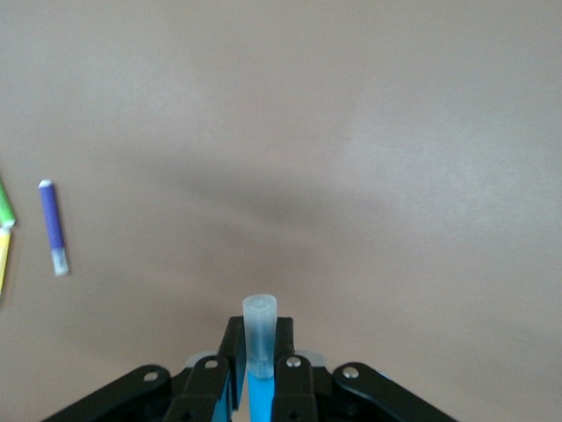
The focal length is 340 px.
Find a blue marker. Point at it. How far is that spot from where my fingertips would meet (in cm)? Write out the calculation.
Where the fingertips would meet: pixel (260, 336), depth ≈ 16.4 cm
Blue marker: pixel (47, 192), depth ≈ 47.3 cm
Forward = object depth - fingertip depth = 47.3 - 16.4 = 30.9 cm
Right of the fingertips ≈ -31.9 cm
Down from the fingertips ≈ -8.7 cm
Distance = √(forward² + right² + down²) = √(30.9² + (-31.9)² + (-8.7)²) = 45.3 cm
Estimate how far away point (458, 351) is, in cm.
37.7
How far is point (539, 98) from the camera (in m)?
0.337
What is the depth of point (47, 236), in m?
0.490
